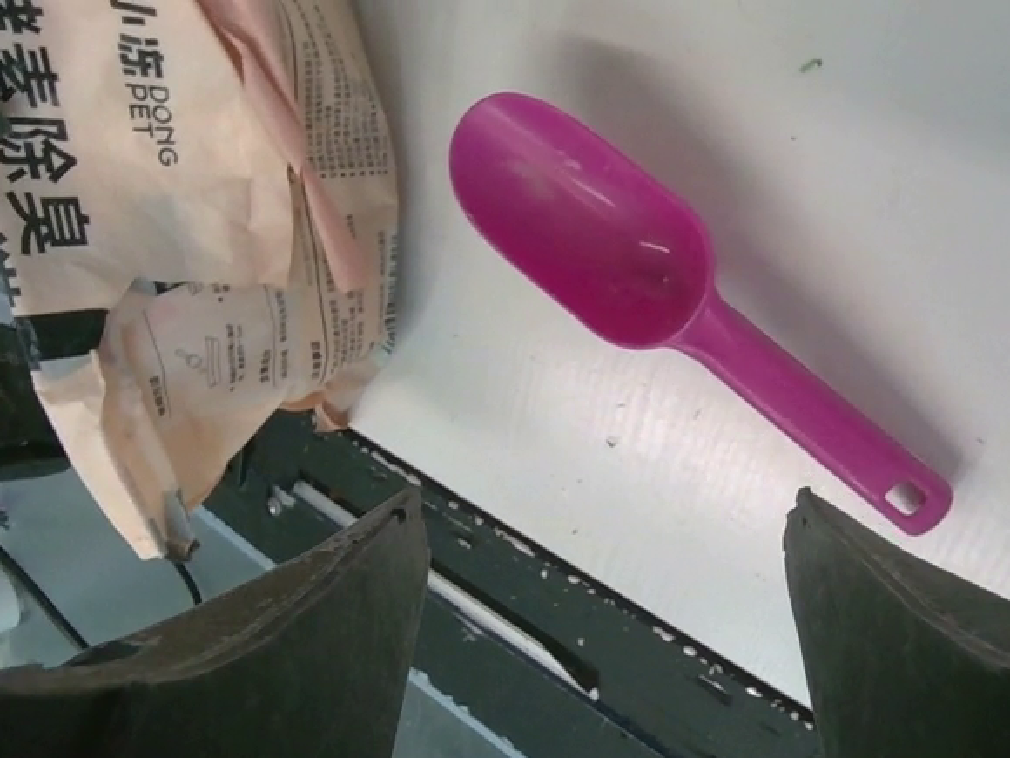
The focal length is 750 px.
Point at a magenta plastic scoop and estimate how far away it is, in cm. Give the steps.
Pixel: (591, 227)
Endpoints: (462, 120), (941, 516)
Size in pixels = sqrt((941 - 462)^2 + (516 - 120)^2) = 621 px
Physical size ≈ 22.8 cm
Distance = focal length * physical size / size in pixels = 750 * 22.8 / 621 = 27.5 cm
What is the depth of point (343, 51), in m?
0.331
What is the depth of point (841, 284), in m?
0.279
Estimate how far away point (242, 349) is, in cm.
32.8
